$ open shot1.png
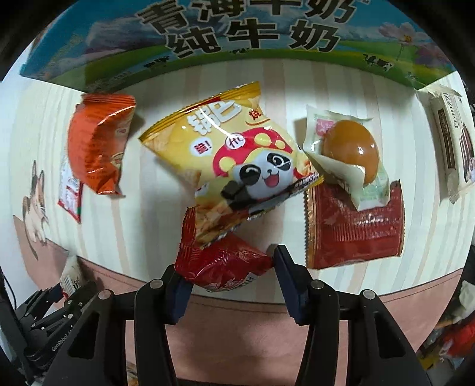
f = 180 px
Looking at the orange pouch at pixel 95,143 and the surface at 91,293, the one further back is the surface at 91,293.
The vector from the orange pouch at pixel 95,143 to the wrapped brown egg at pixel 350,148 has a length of 6.6 inches.
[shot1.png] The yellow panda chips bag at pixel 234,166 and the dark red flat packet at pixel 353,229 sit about 3.5 inches from each other.
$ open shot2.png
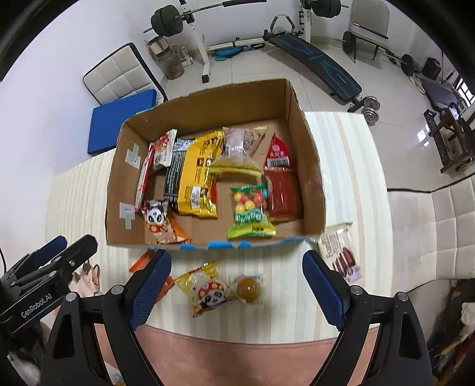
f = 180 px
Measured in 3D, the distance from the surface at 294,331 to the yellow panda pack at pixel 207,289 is 7.2 inches.
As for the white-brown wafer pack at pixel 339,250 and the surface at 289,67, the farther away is the surface at 289,67.
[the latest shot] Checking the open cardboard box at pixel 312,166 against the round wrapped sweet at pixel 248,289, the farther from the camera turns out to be the round wrapped sweet.
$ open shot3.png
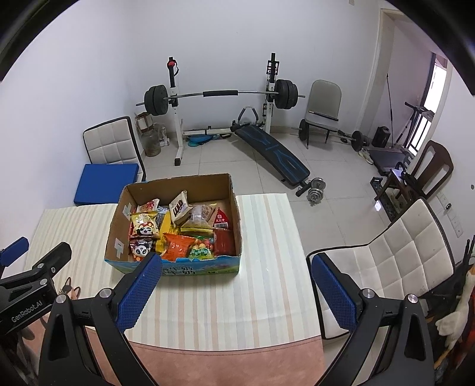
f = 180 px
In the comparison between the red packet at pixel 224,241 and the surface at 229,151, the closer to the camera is the red packet at pixel 224,241.
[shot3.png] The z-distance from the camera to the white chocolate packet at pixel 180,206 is 19.4 inches.
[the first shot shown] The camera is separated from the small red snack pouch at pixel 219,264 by 3.3 inches.
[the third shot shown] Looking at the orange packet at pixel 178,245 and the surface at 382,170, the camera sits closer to the orange packet at pixel 178,245.
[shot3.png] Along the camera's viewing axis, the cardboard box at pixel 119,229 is 17.5 inches out.
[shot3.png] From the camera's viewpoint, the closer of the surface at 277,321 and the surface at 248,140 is the surface at 277,321.
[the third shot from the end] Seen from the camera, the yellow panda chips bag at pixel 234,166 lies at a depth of 3.0 inches.
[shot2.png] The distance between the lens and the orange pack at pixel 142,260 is 12.6 inches.
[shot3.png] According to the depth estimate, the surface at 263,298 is 16.1 inches from the camera.
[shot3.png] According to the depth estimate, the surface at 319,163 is 76.3 inches from the camera.
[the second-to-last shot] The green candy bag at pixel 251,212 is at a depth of 11.2 inches.
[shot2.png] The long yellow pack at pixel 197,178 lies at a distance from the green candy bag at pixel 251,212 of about 4.5 inches.
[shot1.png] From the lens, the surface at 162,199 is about 4.8 inches away.
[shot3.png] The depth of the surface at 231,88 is 69.6 inches.
